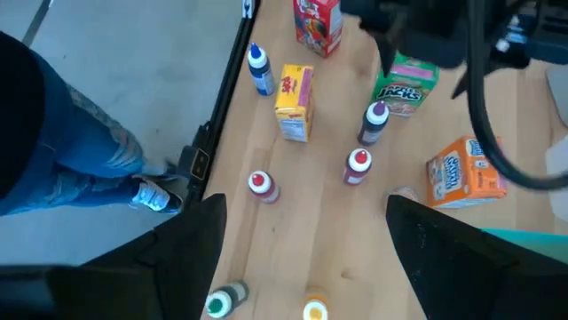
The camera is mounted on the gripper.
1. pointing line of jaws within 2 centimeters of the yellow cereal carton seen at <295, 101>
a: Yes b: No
a
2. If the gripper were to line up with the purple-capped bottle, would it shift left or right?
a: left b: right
b
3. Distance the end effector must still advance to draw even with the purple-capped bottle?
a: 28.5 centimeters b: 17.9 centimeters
a
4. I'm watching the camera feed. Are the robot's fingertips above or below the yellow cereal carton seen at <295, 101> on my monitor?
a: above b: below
b
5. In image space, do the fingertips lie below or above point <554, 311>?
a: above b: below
a
